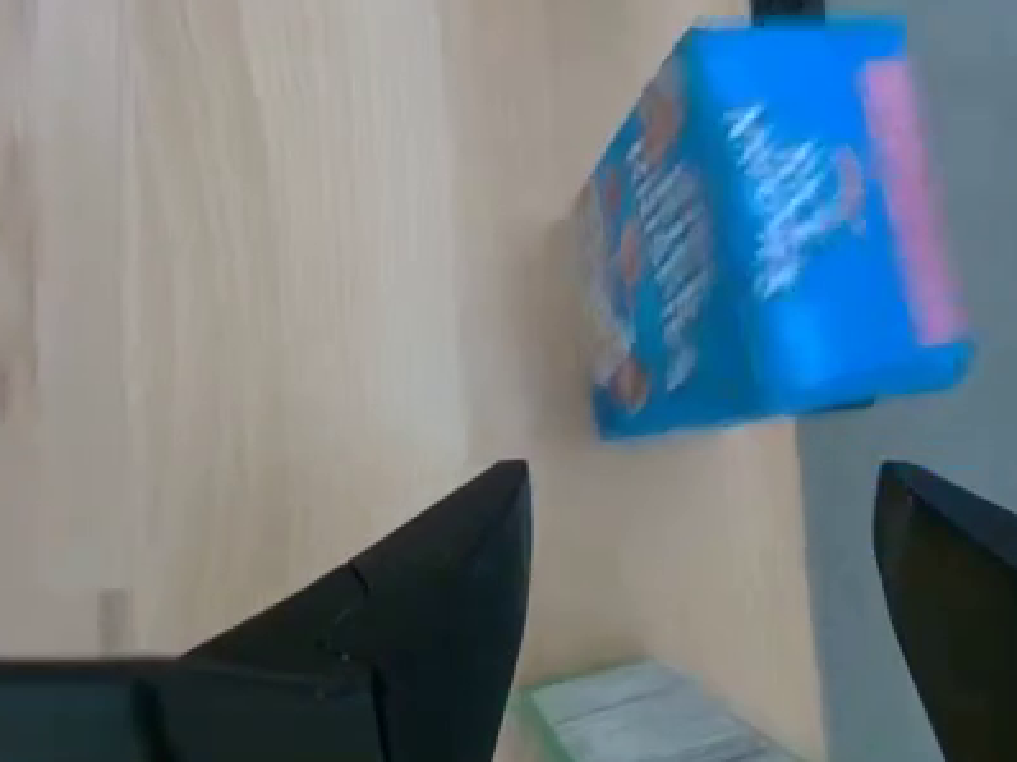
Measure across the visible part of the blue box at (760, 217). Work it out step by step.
Real size ≈ 7.2 cm
Edge pixels: (734, 26), (787, 416)
Size in the image = √((787 − 734)² + (416 − 26)²) = 394 px
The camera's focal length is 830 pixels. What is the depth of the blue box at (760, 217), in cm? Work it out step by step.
Depth = focal length × real size ÷ size in the image = 830 × 7.2 ÷ 394 = 15.2 cm
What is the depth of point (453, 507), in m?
0.09
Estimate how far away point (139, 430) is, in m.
0.22
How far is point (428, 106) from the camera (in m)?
0.26
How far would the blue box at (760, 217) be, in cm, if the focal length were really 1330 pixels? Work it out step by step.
Depth = focal length × real size ÷ size in the image = 1330 × 7.2 ÷ 394 = 24.3 cm
